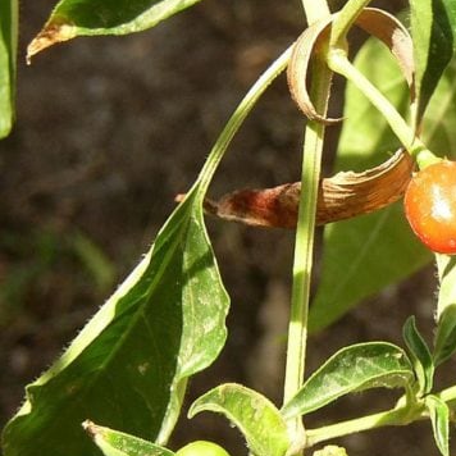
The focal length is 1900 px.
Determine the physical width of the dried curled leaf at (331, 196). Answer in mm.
4mm

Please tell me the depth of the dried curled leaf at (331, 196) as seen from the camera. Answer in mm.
193mm

